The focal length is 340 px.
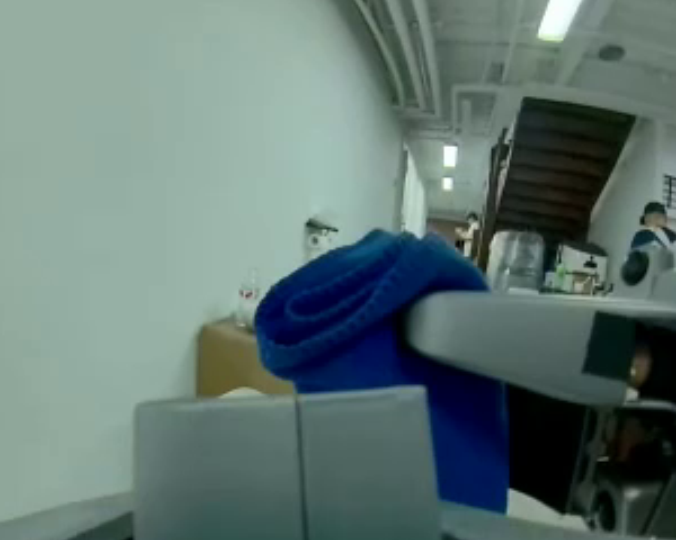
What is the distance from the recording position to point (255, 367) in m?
0.996

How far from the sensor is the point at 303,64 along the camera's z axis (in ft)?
5.241

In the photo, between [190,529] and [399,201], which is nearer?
[190,529]

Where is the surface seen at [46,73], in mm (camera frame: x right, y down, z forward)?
(-565, -435, 498)

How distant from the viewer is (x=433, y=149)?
15.296ft

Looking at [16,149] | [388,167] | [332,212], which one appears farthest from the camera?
[388,167]

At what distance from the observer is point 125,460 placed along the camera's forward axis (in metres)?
0.783

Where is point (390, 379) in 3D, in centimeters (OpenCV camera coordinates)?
(2.1, 4.1, 12.5)

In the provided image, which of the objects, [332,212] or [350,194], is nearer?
[332,212]

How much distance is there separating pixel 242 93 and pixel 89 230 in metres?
0.791

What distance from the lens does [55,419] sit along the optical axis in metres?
0.574

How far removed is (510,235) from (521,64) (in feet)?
6.412

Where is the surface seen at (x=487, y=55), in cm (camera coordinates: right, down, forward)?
(143.8, -199.5, 293.9)

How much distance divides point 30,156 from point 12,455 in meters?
0.661

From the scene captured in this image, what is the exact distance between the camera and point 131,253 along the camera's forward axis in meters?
0.782

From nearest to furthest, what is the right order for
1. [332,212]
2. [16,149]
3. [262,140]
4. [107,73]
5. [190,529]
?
[190,529], [16,149], [107,73], [262,140], [332,212]

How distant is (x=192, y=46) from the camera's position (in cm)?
89.6

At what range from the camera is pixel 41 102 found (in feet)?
1.650

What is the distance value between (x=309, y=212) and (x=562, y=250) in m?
3.543

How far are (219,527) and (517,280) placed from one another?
444.5 cm

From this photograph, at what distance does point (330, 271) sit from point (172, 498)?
92mm

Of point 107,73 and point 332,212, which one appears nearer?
point 107,73

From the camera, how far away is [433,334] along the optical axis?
0.378ft
